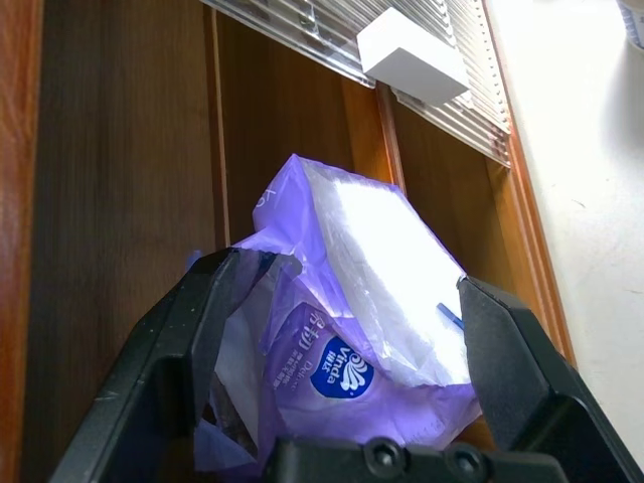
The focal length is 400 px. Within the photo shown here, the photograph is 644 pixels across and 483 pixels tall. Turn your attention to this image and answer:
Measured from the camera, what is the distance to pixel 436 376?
10.0cm

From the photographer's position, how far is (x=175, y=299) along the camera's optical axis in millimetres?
80

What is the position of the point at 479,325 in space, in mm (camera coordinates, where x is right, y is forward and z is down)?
(38, 96, 20)

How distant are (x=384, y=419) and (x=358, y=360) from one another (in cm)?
1.7

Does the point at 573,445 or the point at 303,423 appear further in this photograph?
the point at 303,423

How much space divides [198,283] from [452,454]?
0.191 feet

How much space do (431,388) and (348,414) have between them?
0.022 meters

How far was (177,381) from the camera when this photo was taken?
0.070 meters

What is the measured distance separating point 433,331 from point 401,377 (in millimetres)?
18

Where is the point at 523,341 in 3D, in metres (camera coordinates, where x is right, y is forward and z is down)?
(0.041, 0.079, 0.020)

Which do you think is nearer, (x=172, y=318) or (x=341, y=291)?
(x=172, y=318)

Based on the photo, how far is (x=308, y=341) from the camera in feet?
0.327

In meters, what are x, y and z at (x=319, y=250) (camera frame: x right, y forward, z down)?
(-0.001, 0.114, 0.002)

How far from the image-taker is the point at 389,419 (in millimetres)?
101

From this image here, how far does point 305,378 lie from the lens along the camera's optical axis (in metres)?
0.102

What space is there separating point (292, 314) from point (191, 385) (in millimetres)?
37

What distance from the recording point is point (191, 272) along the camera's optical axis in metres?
0.092

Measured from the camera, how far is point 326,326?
0.100m

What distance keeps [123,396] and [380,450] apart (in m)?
0.042

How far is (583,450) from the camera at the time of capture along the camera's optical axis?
6.8 cm

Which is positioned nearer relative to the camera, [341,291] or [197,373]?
[197,373]
